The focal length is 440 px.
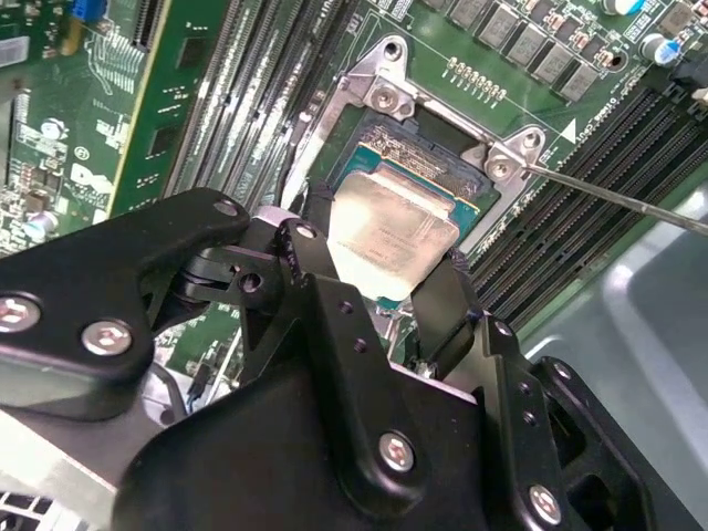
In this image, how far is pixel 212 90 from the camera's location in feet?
0.474

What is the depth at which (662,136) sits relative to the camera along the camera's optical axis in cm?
14.5

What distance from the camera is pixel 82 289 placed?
64 mm

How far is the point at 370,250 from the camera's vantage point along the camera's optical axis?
147 millimetres

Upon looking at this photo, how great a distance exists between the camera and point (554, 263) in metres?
0.177

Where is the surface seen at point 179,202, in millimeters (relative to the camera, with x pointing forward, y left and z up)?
(97, 38, 13)

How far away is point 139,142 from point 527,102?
12.2 cm

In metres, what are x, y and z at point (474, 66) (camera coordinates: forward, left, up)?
(0.138, -0.039, 0.062)

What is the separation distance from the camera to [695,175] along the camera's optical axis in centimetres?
15.2

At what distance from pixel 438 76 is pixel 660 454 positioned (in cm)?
13.5

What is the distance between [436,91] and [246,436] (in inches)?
4.81

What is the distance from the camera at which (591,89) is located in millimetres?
139

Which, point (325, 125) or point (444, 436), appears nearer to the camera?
point (444, 436)

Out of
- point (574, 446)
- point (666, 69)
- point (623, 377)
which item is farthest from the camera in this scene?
point (623, 377)

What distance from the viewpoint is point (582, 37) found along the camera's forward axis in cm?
13.0

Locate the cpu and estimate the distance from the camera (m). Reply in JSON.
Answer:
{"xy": [393, 228], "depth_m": 0.141}

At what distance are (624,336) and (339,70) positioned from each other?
13.8 cm

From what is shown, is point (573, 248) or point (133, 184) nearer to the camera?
point (133, 184)
